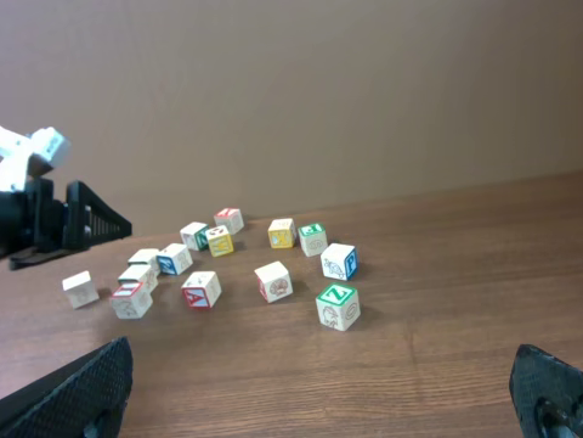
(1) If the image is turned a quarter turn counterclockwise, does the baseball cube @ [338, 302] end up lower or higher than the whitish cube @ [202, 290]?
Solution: Higher.
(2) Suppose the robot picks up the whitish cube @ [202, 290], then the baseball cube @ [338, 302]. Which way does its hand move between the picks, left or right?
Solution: Right.
